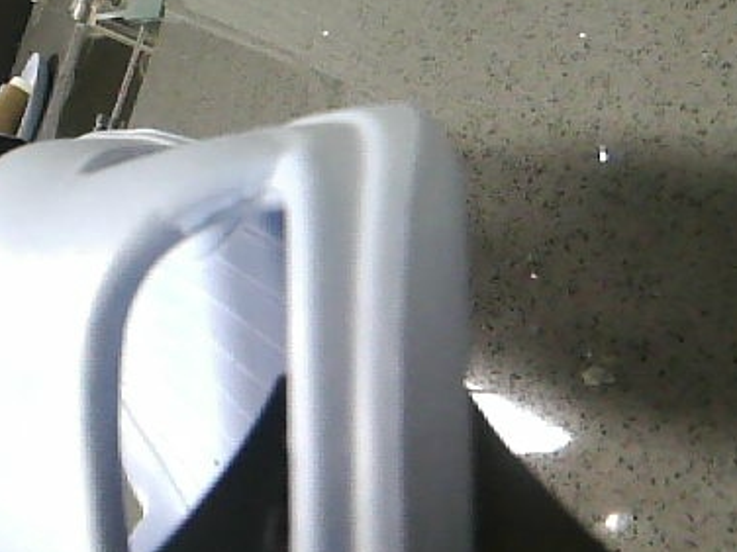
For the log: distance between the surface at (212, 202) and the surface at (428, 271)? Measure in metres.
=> About 0.036m.
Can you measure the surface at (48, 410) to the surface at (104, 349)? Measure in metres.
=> About 0.017m.
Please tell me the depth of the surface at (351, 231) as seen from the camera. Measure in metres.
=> About 0.087m.
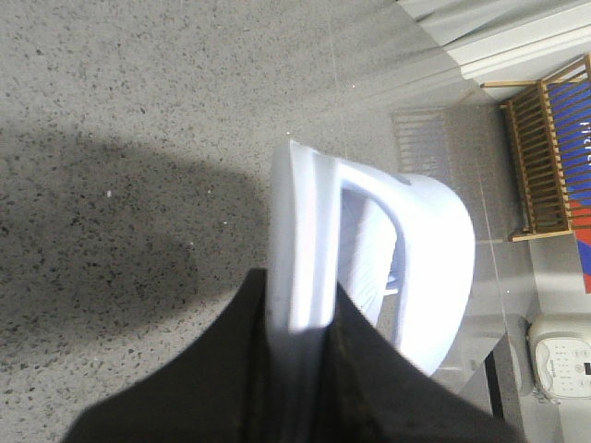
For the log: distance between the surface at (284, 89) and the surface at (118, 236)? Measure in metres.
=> About 0.236m.
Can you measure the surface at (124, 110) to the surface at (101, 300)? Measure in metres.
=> About 0.112m.
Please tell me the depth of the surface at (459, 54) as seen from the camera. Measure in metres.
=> About 1.106m.
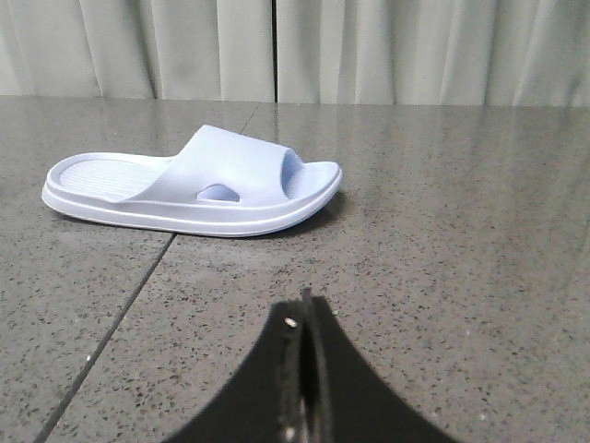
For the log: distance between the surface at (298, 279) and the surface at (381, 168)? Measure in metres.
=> About 0.216m.
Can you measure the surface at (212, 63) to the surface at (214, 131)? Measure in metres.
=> About 0.407m.
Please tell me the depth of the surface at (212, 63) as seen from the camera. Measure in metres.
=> About 0.731m.
